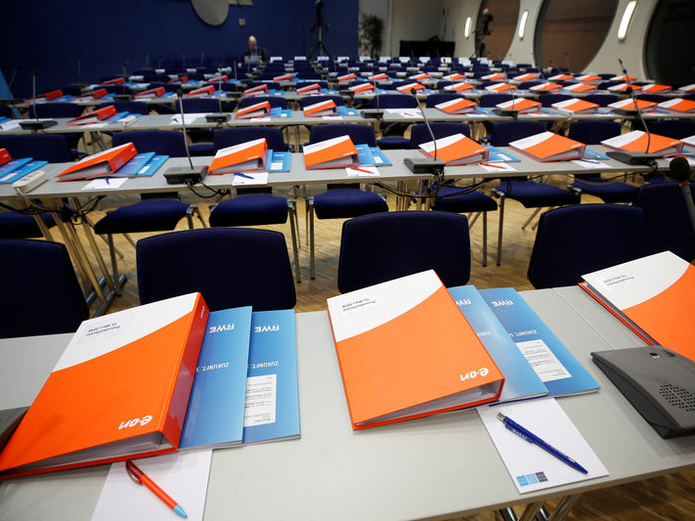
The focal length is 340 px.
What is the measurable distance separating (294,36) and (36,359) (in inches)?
585

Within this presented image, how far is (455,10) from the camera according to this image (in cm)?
1475

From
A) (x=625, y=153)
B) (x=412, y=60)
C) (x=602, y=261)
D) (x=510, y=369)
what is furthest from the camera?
(x=412, y=60)

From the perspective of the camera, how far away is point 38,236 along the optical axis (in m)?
2.23

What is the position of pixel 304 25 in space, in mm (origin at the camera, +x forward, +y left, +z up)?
(12701, 1598, 8825)

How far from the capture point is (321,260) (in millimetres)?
2896

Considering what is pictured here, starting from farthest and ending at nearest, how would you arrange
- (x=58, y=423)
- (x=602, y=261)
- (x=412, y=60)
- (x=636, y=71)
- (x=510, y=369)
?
(x=412, y=60), (x=636, y=71), (x=602, y=261), (x=510, y=369), (x=58, y=423)

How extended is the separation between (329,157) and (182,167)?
886 millimetres

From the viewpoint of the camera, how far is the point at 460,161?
7.35 feet

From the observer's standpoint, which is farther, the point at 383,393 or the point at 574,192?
the point at 574,192

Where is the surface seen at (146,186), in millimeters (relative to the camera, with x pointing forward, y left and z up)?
(1946, 1147, 424)

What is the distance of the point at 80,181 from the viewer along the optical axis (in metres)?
2.05

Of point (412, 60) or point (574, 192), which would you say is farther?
point (412, 60)

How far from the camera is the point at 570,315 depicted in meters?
1.01

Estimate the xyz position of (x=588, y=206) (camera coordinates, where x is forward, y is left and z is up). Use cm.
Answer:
(150, -109, 24)

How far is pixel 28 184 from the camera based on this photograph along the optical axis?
6.15 feet

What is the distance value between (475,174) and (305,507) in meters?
2.00

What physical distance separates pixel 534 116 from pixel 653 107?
207 centimetres

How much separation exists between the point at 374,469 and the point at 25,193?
7.59 ft

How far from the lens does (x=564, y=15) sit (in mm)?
10219

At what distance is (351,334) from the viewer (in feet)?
2.82

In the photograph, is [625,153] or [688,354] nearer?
[688,354]

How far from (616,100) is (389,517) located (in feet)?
20.8
